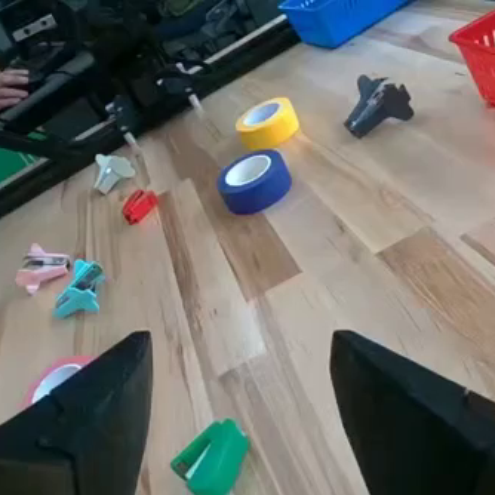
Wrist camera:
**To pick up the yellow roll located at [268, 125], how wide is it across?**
I'd put it at 5.9 centimeters.

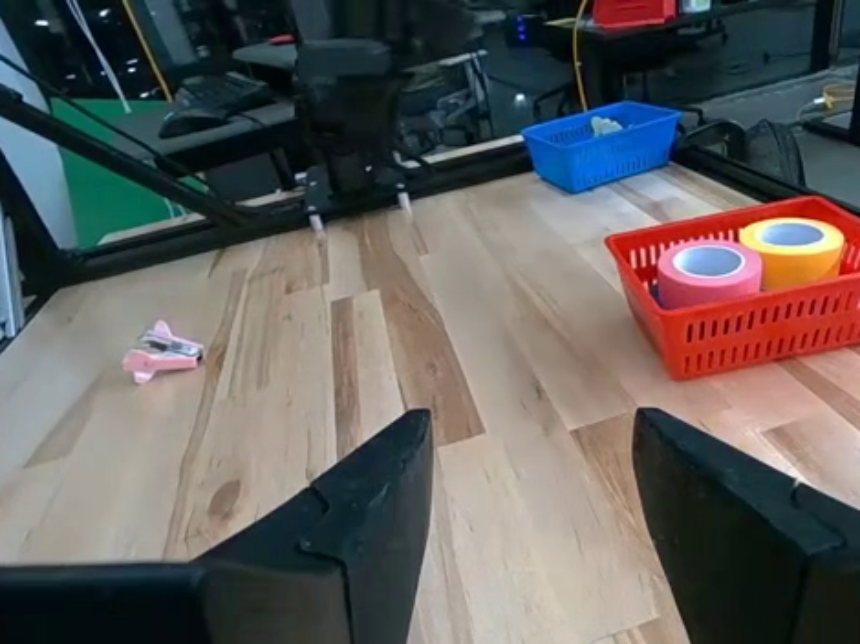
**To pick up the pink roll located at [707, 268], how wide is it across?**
I'd put it at 5.8 centimeters.

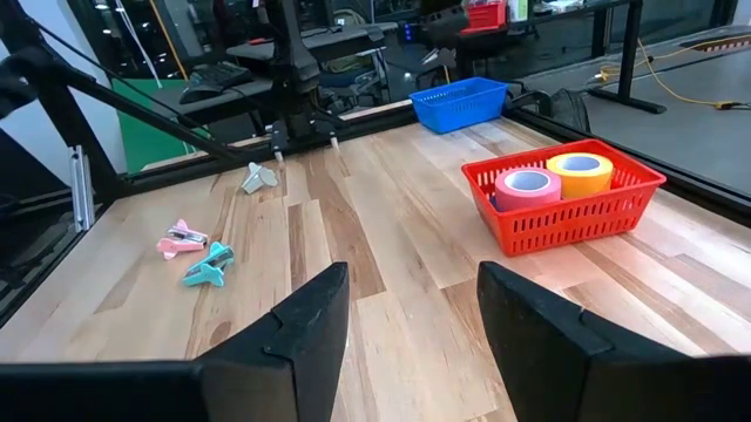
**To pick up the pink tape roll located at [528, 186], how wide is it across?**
I'd put it at 5.8 centimeters.

